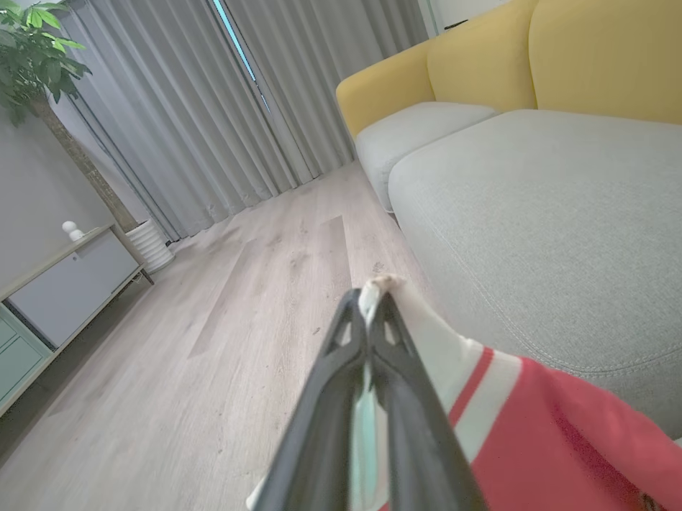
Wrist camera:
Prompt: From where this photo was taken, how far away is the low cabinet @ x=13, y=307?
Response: 159 cm

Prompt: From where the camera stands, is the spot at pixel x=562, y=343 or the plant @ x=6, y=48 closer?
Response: The spot at pixel x=562, y=343

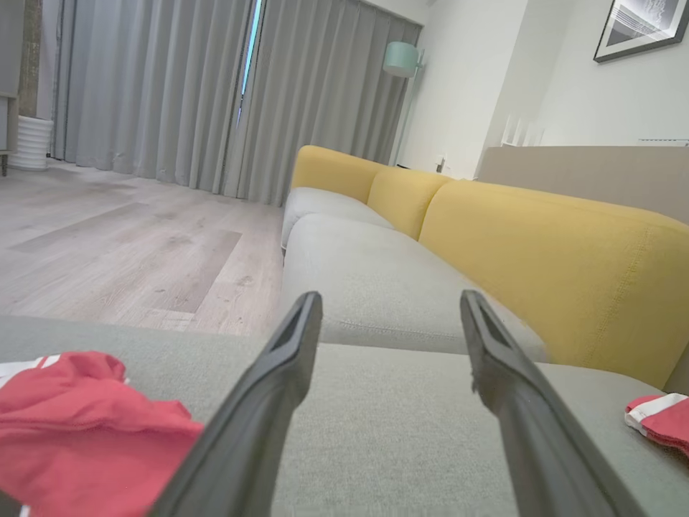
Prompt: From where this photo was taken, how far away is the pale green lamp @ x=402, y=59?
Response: 295 cm

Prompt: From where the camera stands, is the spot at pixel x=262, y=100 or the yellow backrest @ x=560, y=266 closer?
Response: The yellow backrest @ x=560, y=266

